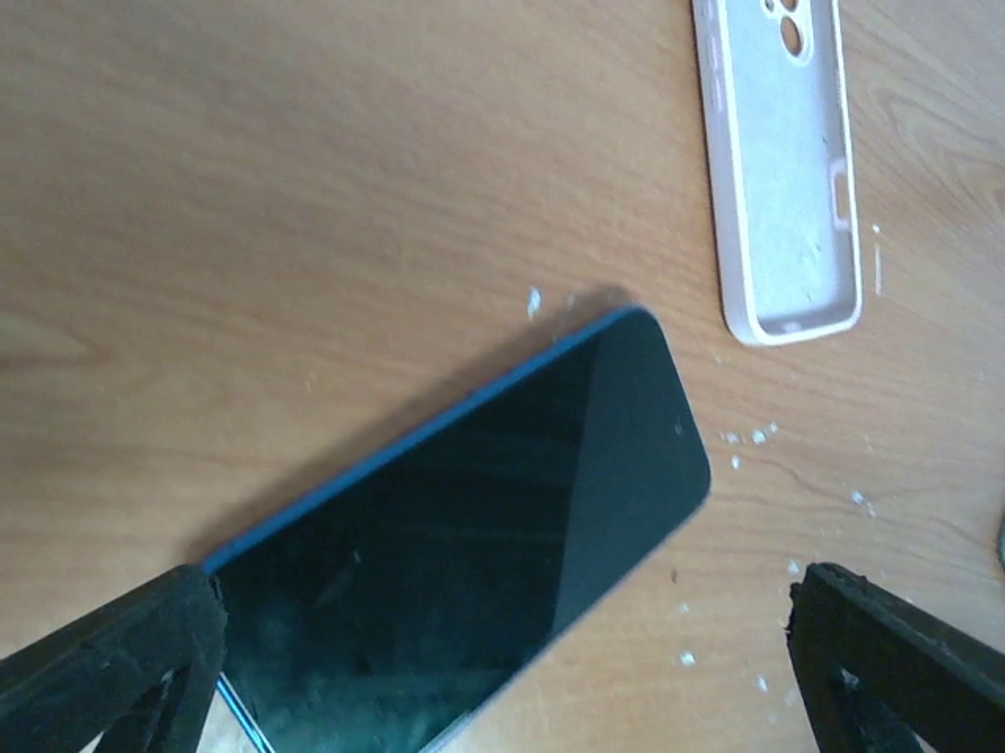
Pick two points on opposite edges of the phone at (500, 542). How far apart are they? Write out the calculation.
True size ≈ 14.7 cm
Edge pixels: (232, 707), (695, 423)
Apparent size = √((695 - 232)² + (707 - 423)²) = 543 px
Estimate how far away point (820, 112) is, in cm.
24.8
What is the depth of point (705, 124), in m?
0.214
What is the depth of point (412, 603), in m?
0.146
